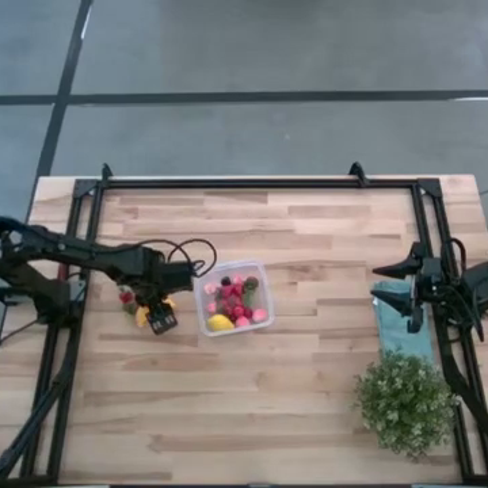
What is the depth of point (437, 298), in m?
0.831
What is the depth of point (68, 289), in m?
0.945
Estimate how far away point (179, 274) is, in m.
0.871
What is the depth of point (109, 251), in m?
0.785
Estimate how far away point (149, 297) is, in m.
0.923
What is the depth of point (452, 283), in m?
0.826
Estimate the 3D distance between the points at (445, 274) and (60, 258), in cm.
70.9
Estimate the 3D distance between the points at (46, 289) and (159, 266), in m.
0.235
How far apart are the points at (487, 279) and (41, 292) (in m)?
0.830
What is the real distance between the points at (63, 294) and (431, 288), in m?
0.735
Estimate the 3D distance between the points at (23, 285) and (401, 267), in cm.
73.4
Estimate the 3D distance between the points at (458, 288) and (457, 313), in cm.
12.6
